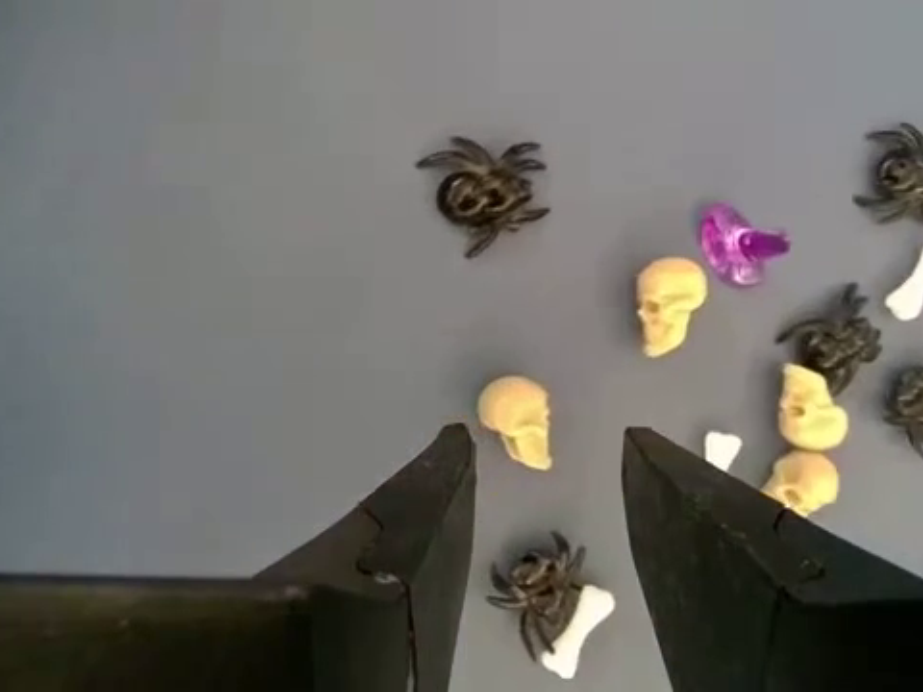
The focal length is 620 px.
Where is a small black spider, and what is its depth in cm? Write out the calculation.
Pixel: (487, 189)
Edges: (439, 210), (531, 158)
Size in pixels = √((531 − 439)² + (210 − 158)²) = 106 px
True size ≈ 2.6 cm
Distance from the camera = focal length × true size ÷ size in pixels = 620 × 2.6 ÷ 106 = 15.2 cm
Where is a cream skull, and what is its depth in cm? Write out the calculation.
Pixel: (673, 277)
Edges: (672, 258), (672, 348)
Size in pixels = 348 − 258 = 90 px
True size ≈ 2.2 cm
Distance from the camera = focal length × true size ÷ size in pixels = 620 × 2.2 ÷ 90 = 15.2 cm
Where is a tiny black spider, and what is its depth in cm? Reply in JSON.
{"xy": [922, 404], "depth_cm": 18.0}
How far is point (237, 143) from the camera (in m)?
0.137
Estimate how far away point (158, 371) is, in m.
0.138
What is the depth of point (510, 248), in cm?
15.2
